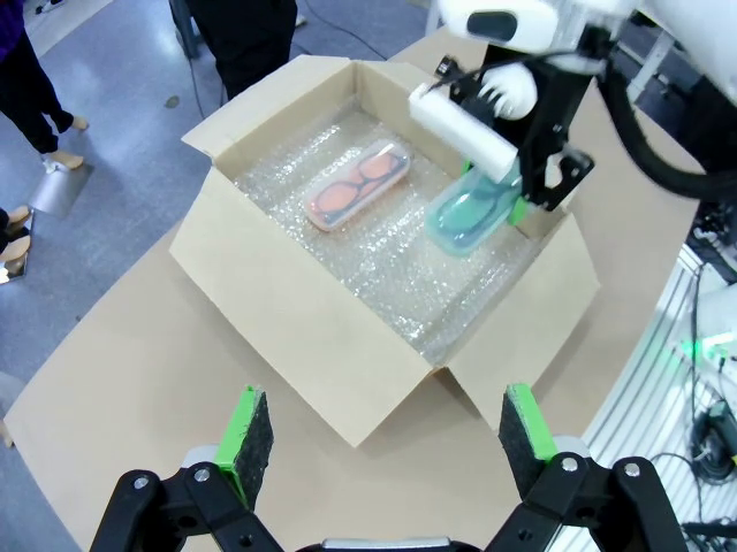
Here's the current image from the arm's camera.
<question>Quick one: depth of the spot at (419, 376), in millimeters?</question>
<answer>390 mm</answer>
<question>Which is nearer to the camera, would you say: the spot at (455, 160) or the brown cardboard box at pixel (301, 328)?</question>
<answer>The brown cardboard box at pixel (301, 328)</answer>
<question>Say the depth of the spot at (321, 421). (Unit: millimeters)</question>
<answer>461 mm</answer>
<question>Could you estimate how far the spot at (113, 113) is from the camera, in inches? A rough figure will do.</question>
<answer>68 in</answer>
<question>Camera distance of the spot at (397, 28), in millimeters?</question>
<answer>1996 mm</answer>
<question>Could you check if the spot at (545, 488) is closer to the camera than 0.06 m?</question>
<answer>No</answer>
